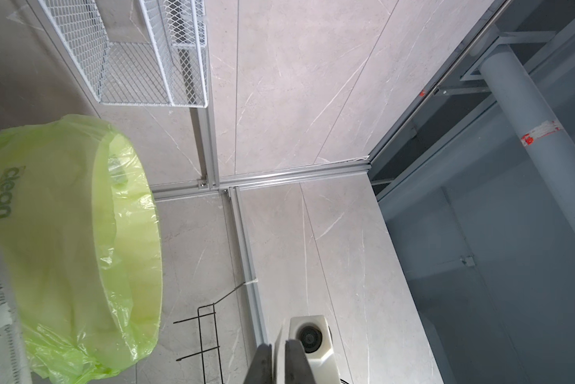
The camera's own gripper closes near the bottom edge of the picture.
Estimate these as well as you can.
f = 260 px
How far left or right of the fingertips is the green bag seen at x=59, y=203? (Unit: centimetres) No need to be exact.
19 cm left

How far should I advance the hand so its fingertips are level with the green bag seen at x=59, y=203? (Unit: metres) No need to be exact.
Approximately 0.14 m

